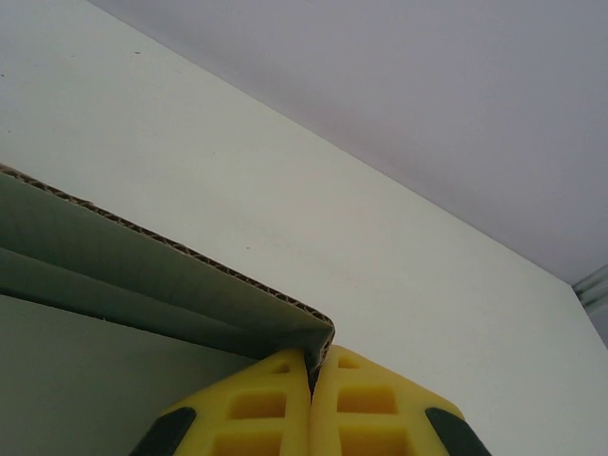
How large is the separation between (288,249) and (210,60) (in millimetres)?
306

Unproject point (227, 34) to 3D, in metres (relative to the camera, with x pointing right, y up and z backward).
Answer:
(-0.096, 0.236, -0.452)

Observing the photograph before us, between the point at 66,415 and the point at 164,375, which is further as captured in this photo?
the point at 164,375

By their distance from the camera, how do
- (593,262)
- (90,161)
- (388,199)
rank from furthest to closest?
(593,262) → (388,199) → (90,161)

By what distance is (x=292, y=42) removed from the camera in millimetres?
446

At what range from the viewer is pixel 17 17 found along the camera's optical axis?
33.9 cm

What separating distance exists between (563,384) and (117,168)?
1.494 ft

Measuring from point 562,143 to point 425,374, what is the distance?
35.4 centimetres

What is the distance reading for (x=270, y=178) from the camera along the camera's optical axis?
1.186ft

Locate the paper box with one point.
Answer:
(142, 276)

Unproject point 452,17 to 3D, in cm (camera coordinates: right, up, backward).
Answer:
(15.7, 22.5, -39.4)

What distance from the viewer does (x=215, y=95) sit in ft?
1.38

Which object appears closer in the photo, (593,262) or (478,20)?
(478,20)

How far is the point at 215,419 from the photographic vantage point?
61 mm

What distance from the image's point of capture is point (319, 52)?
0.45m

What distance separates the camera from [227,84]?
456 millimetres

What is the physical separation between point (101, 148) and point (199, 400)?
0.877 ft

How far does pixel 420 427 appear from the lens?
5.8cm
